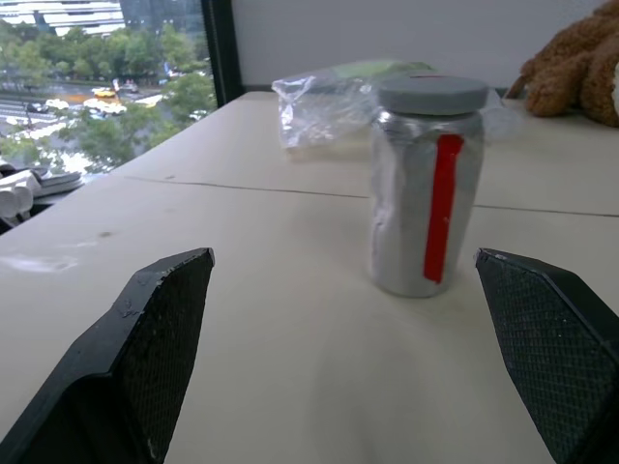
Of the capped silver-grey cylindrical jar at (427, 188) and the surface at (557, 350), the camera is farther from the capped silver-grey cylindrical jar at (427, 188).
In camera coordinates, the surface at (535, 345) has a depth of 74 mm.
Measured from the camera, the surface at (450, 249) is 193 mm away.
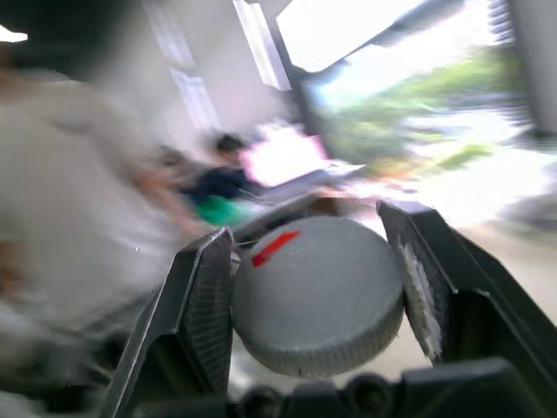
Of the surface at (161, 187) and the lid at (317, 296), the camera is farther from the surface at (161, 187).
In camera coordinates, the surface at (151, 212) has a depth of 1003 mm.
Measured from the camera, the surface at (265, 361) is 81 mm away.
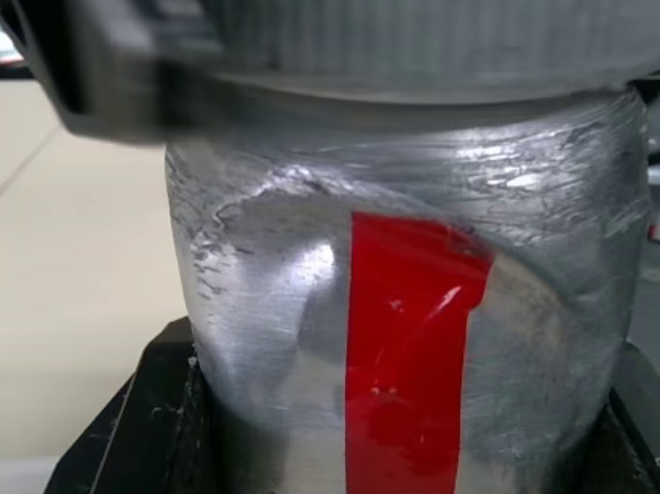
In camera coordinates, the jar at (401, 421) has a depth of 60 mm.
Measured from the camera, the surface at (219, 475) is 78 mm away.
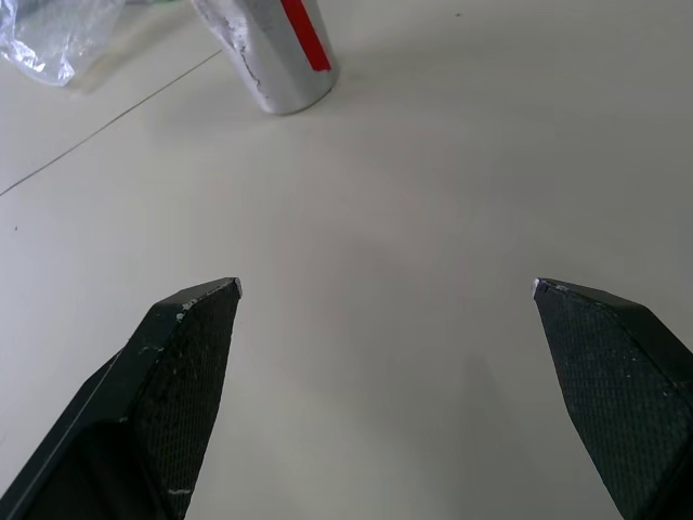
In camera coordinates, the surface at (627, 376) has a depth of 69 mm.
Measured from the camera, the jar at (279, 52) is 205 mm away.
